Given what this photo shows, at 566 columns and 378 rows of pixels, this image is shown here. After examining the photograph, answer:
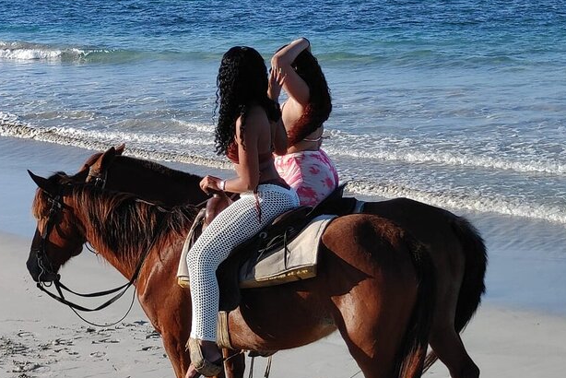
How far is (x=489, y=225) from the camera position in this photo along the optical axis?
45.2ft

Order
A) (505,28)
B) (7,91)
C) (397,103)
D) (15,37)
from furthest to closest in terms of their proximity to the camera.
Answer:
(15,37) → (505,28) → (7,91) → (397,103)

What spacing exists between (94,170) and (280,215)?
184 cm

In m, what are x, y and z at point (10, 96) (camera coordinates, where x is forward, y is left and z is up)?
(28.09, 5.09, 1.73)

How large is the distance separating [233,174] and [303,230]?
35.1 ft

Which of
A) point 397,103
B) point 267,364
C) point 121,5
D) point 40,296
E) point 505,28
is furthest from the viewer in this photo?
point 121,5

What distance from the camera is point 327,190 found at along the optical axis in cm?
792

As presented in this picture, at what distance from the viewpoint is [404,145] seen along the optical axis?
63.0ft

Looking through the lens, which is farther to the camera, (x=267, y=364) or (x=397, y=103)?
(x=397, y=103)

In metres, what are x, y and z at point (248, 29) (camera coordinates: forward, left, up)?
(42.21, 0.97, 4.50)

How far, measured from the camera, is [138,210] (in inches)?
314

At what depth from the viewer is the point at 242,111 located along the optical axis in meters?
6.66

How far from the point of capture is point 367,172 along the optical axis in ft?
57.0

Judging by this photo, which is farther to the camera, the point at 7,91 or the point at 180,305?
the point at 7,91

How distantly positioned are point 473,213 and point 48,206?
7049mm

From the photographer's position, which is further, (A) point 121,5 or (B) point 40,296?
(A) point 121,5

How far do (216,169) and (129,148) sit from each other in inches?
105

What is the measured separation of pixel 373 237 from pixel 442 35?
29.7 m

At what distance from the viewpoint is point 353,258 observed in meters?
6.40

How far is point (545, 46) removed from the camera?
32.0 m

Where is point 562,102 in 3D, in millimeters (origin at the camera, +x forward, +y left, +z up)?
(22095, -4115, 1268)

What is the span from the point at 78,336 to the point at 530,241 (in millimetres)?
4557

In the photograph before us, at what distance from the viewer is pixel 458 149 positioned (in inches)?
726
